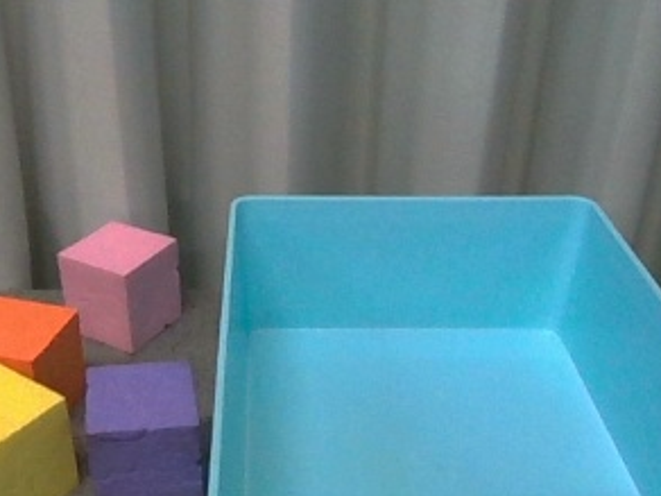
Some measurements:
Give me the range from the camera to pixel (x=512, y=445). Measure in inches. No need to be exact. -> Estimated at 21in.
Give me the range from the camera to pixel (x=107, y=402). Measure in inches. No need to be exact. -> Estimated at 18in.
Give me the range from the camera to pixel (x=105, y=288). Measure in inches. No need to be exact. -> Estimated at 24in.
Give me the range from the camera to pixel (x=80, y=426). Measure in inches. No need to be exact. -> Estimated at 21in.
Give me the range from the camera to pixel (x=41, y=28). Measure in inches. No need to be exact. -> Estimated at 25in.
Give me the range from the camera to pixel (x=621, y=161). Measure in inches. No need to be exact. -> Estimated at 27in.
